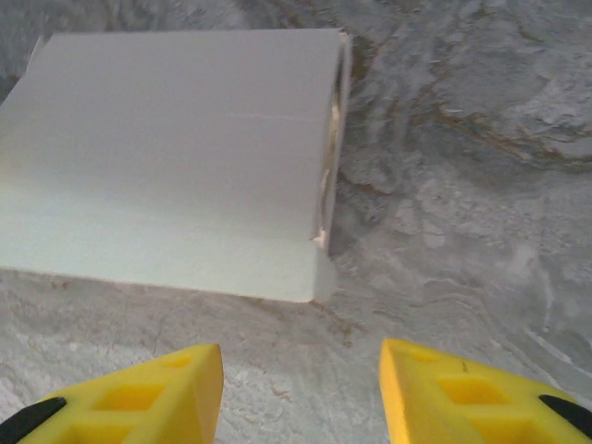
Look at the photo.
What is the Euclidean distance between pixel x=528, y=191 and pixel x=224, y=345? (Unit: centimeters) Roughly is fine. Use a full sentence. The 3D distance between pixel x=528, y=191 and pixel x=224, y=345 comes to 19cm.
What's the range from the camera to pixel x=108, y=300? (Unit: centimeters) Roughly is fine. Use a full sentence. Seen from the camera, pixel x=108, y=300 lies at a depth of 22cm.
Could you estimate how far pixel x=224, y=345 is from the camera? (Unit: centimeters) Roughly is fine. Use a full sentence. The range from the camera to pixel x=224, y=345 is 20cm.
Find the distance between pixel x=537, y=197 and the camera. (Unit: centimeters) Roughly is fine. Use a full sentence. The z-distance from the camera to pixel x=537, y=197 is 19cm.
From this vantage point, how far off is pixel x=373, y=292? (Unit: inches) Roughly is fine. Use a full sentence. The depth of pixel x=373, y=292 is 8in.
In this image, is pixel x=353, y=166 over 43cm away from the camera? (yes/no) no
